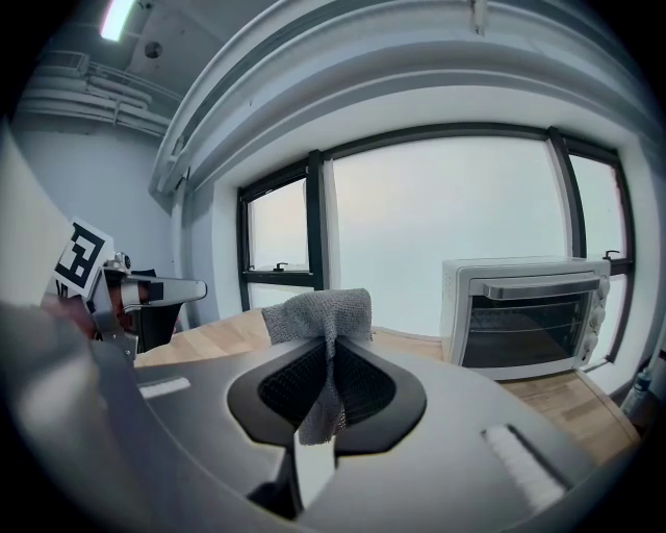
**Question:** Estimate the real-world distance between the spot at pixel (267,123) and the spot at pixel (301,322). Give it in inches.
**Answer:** 50.1 inches.

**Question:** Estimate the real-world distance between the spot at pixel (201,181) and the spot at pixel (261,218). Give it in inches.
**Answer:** 36.5 inches.

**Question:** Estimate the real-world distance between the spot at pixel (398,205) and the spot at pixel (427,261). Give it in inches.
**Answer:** 13.9 inches.

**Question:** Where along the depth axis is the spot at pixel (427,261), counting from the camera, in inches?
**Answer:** 30.4 inches.

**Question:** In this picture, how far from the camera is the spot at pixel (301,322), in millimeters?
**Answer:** 106 millimeters.

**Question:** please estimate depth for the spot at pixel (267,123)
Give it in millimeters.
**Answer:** 810 millimeters.

